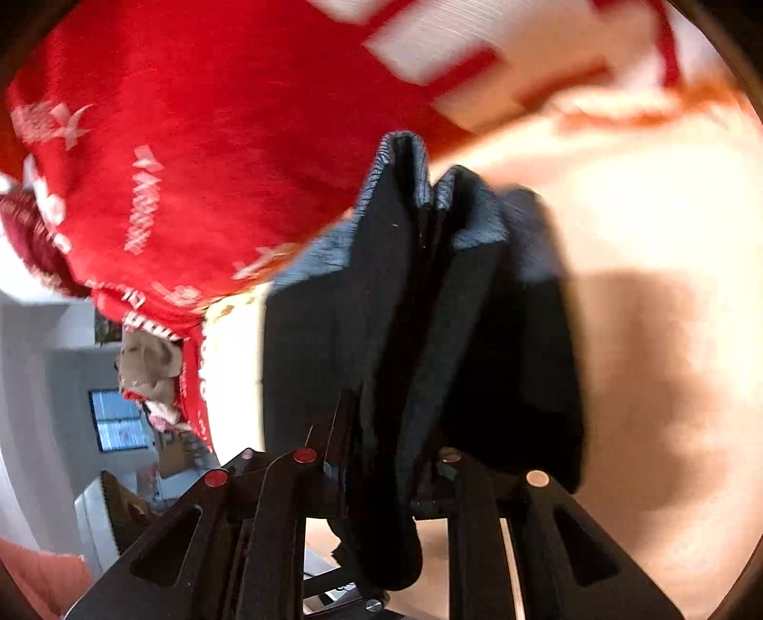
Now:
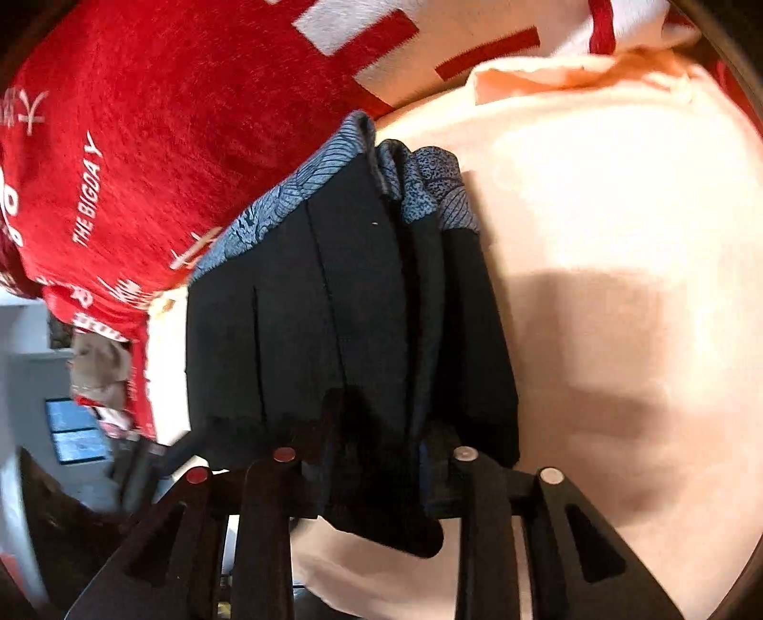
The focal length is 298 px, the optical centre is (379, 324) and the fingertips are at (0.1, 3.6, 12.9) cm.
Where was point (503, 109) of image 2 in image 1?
[579, 140]
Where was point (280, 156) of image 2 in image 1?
[356, 178]
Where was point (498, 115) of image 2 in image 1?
[574, 145]
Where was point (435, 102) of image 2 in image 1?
[513, 129]
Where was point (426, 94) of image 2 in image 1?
[505, 121]
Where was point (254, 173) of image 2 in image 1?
[326, 193]
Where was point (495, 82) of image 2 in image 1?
[572, 114]
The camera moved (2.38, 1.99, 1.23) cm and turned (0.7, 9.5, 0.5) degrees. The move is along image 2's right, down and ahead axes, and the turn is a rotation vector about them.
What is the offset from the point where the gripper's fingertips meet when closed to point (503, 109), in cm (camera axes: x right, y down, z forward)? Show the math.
Same point in image 1: (579, 140)
Lens distortion: too large to triangulate
Depth ≈ 13.7 cm
Right of the camera ≈ 7.7 cm
Down from the camera ≈ -13.4 cm
Offset = (right, down, depth) - fingertips = (7.7, -13.4, 13.7) - (0.1, 3.6, 12.9) = (7.6, -17.0, 0.8) cm
Between the fingers? no
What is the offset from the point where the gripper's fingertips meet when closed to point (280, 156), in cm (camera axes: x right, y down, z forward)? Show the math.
Same point in image 1: (356, 178)
Lens distortion: too large to triangulate
Depth ≈ 20.4 cm
Right of the camera ≈ -8.0 cm
Down from the camera ≈ -13.7 cm
Offset = (right, down, depth) - fingertips = (-8.0, -13.7, 20.4) - (0.1, 3.6, 12.9) = (-8.1, -17.3, 7.5) cm
Between the fingers? no
